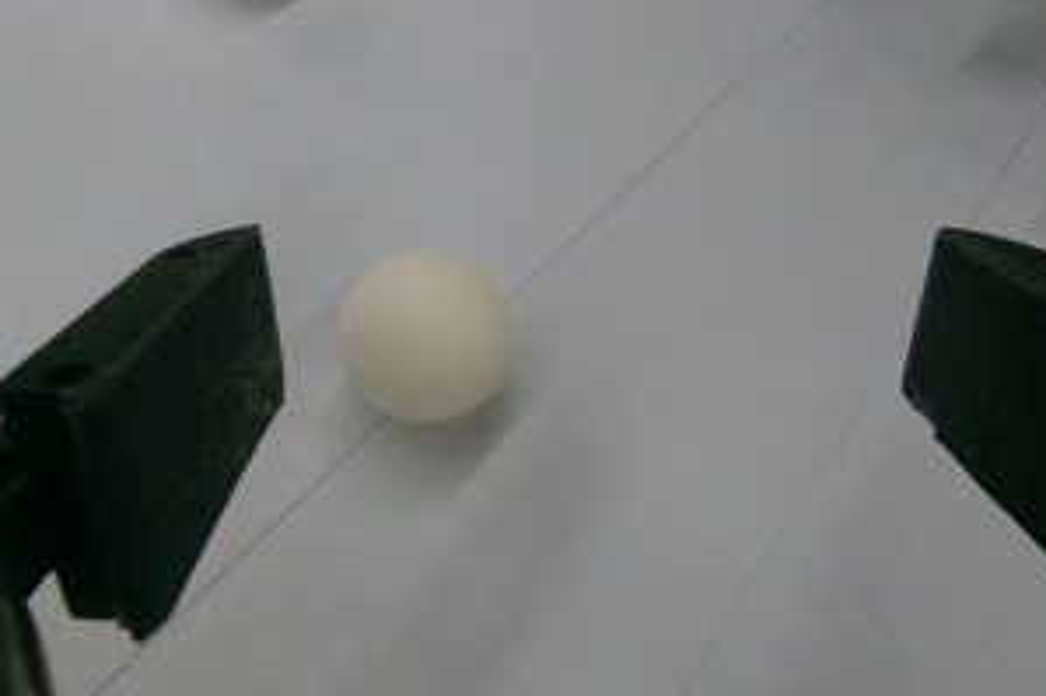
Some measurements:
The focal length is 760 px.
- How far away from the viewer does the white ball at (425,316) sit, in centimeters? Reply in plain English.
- The depth of the white ball at (425,316) is 16.0 cm.
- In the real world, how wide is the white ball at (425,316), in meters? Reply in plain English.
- For the white ball at (425,316), the width is 0.038 m.
